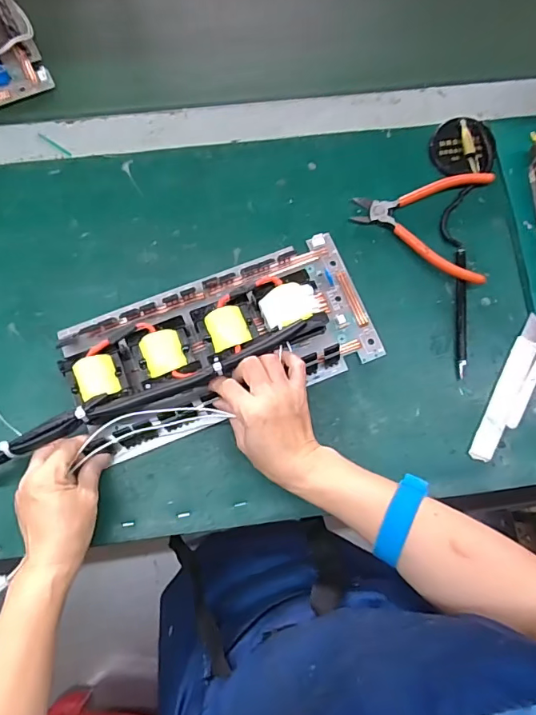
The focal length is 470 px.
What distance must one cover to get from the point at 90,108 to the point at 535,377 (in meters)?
0.543

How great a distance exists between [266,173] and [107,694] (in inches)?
44.44

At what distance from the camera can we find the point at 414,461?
44.9 centimetres

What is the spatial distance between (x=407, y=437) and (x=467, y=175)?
28.2 cm

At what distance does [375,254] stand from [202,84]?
0.942ft

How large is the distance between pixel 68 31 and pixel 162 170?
217 mm

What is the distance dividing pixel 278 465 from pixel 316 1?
1.832 ft

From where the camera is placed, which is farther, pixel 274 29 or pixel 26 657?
pixel 274 29

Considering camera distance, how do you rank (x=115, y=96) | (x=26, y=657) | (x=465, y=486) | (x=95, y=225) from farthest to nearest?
(x=115, y=96), (x=95, y=225), (x=465, y=486), (x=26, y=657)

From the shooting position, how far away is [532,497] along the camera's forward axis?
105.5cm

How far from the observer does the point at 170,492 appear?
43.0 centimetres

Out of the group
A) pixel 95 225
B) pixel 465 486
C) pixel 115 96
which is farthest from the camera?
pixel 115 96

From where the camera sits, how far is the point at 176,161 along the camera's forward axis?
50.1 centimetres

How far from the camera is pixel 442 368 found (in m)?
0.465

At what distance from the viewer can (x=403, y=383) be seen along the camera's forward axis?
46.0 cm

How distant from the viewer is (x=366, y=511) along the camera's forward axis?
0.357 meters

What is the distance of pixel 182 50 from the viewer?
0.546 m

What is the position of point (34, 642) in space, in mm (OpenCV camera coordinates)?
(-158, 192, 319)

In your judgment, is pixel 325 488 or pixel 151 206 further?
pixel 151 206

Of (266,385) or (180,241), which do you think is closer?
(266,385)

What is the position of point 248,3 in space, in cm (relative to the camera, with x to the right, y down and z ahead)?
(-2.3, -41.4, 55.3)

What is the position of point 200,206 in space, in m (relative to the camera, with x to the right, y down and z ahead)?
(-0.070, -0.157, 0.493)

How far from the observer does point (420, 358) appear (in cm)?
46.6
